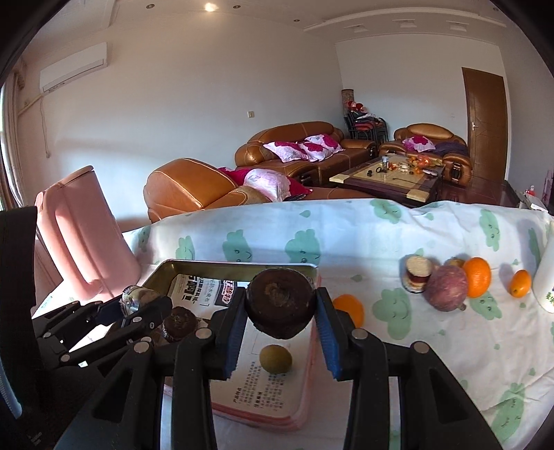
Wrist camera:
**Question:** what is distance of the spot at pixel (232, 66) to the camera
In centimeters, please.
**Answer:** around 204.5 centimeters

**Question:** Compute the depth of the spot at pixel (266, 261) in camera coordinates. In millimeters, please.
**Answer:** around 286 millimeters

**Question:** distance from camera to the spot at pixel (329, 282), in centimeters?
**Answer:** around 24.6 centimeters

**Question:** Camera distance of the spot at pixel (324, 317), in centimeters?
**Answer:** around 9.1 centimeters

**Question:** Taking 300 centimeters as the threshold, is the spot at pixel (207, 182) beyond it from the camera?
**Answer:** no

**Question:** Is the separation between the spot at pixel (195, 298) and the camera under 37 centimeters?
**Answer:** yes

